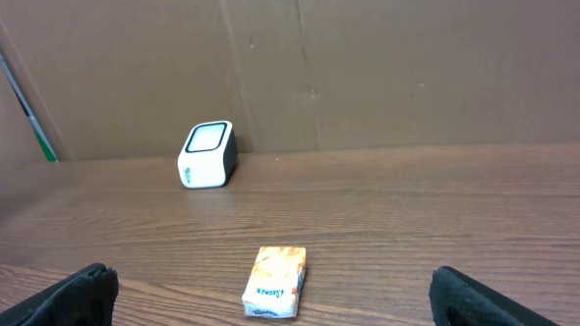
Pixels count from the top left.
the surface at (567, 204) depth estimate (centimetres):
38.6
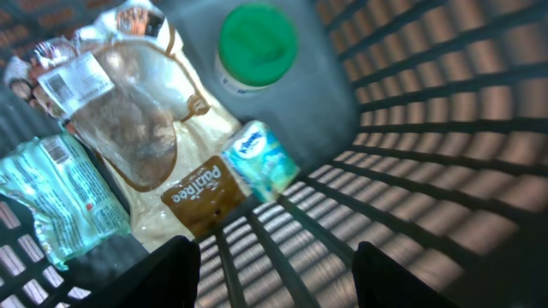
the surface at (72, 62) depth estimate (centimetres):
24.2
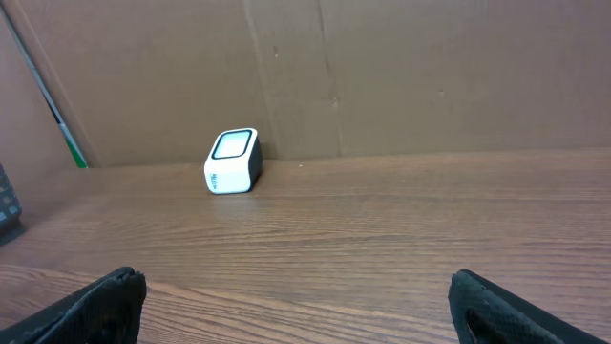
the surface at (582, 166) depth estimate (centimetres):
45.9
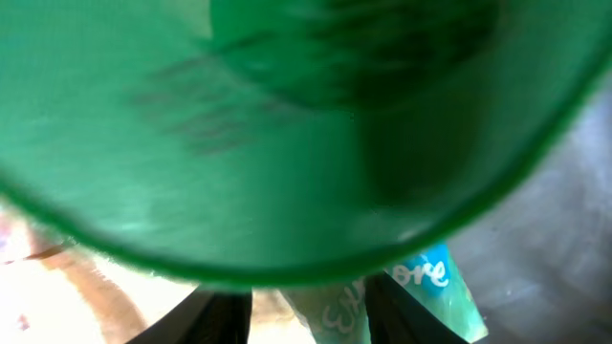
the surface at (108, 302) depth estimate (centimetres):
9.7
